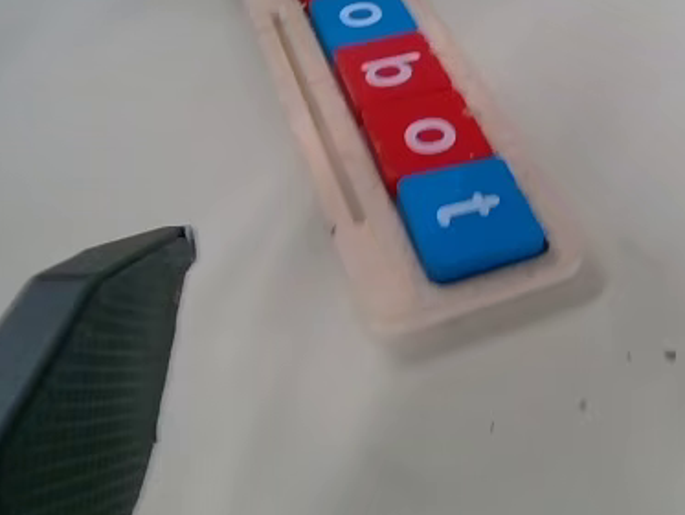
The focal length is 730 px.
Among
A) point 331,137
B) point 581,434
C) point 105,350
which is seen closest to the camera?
point 105,350

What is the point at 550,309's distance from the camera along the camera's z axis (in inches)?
6.43

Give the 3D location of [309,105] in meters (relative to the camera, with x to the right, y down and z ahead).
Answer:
(-0.010, -0.045, 0.215)

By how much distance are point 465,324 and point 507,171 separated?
0.042 m

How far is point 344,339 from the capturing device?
6.57 inches

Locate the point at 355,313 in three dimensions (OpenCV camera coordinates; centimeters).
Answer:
(0.3, 1.3, 17.0)

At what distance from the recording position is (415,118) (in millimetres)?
193

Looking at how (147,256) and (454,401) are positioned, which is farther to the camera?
(454,401)

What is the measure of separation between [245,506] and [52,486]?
0.280 ft

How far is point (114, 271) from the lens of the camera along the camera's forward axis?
82 millimetres

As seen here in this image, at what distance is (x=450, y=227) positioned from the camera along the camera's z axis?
0.565 ft

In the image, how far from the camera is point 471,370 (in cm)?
15.8

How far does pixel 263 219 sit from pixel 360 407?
5.8 cm

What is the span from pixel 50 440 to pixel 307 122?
155mm

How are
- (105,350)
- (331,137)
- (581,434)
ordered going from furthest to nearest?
(331,137) → (581,434) → (105,350)

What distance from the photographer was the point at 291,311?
17.3 centimetres

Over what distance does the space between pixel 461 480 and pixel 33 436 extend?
9.8 cm

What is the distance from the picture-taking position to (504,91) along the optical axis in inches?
8.17

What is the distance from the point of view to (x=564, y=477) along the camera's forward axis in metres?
0.141

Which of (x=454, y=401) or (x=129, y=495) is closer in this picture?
(x=129, y=495)

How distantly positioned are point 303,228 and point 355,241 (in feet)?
0.047

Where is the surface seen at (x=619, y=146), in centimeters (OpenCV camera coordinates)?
(7.5, -3.0, 18.8)

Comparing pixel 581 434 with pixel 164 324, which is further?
pixel 581 434
